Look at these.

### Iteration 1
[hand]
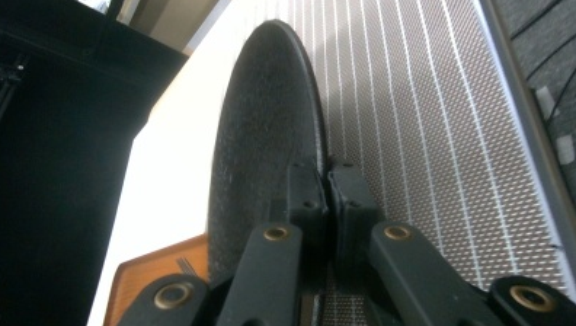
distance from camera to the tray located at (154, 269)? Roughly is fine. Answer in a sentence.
That's 41 centimeters.

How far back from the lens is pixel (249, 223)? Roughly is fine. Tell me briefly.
23 centimeters.

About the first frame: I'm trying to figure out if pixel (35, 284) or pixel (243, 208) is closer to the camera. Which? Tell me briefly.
Going with pixel (243, 208).

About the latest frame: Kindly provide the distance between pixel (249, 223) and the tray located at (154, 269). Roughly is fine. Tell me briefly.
Best guess: 25 centimeters.


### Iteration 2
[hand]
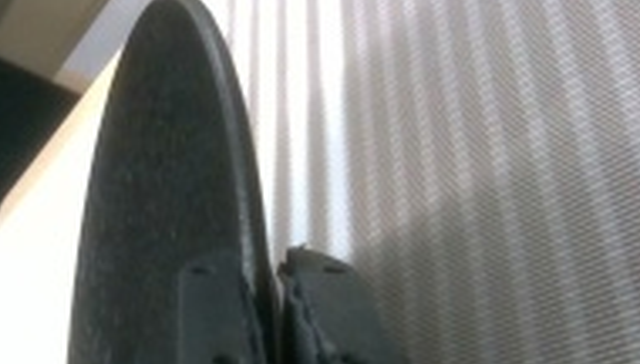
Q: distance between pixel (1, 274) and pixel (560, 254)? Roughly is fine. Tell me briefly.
About 58 centimeters.

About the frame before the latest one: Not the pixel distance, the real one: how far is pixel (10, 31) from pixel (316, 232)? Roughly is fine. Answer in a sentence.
The distance is about 165 centimeters.


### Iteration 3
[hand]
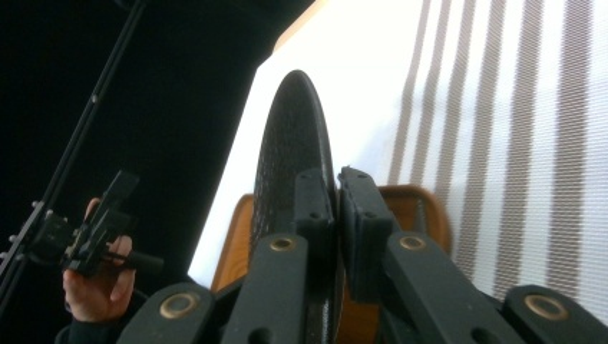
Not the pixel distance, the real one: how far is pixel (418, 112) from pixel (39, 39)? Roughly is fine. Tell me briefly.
approx 147 centimeters

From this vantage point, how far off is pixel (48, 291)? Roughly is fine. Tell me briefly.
About 111 centimeters from the camera.


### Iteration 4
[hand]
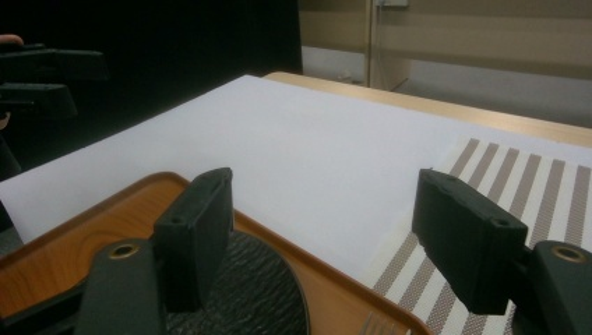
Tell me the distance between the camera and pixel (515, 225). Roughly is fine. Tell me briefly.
Around 6 centimeters.

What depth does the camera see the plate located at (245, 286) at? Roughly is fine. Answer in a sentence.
I'd say 25 centimeters.

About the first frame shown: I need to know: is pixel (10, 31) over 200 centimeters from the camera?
no

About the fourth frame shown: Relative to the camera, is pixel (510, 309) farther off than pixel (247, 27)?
no

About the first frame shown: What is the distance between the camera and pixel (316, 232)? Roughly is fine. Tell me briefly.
8 centimeters, roughly.

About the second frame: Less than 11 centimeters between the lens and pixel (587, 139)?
no

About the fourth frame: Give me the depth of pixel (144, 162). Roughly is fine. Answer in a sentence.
Pixel (144, 162) sits about 44 centimeters away.

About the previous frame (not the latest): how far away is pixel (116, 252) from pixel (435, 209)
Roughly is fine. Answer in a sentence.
It comes to 38 centimeters.

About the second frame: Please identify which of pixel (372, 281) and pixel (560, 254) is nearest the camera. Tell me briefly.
Pixel (560, 254).

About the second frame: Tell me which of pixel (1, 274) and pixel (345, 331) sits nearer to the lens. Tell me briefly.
Pixel (345, 331), by the look of it.

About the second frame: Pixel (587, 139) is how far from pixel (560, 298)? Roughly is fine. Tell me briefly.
About 4 centimeters, straight-line.

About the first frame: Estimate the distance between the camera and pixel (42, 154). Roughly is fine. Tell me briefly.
Maybe 129 centimeters.

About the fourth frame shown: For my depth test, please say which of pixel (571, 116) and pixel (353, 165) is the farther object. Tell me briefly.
Farther: pixel (571, 116)

